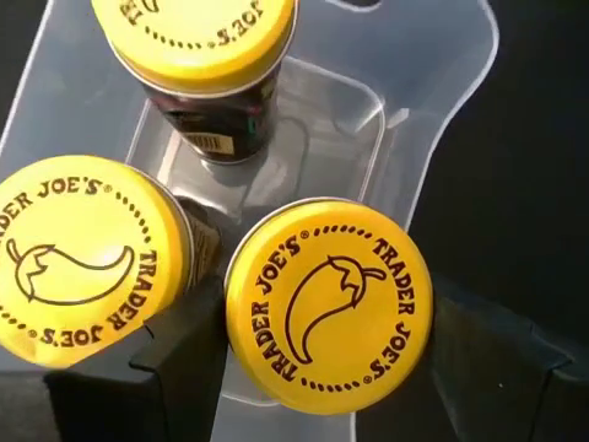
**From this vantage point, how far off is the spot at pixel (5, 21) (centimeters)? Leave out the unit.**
19.2

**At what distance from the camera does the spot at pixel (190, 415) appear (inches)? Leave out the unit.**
2.7

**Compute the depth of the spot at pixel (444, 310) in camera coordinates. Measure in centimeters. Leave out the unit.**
8.7

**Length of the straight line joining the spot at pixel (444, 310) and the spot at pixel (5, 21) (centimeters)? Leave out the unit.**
23.7

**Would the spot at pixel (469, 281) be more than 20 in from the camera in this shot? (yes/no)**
No

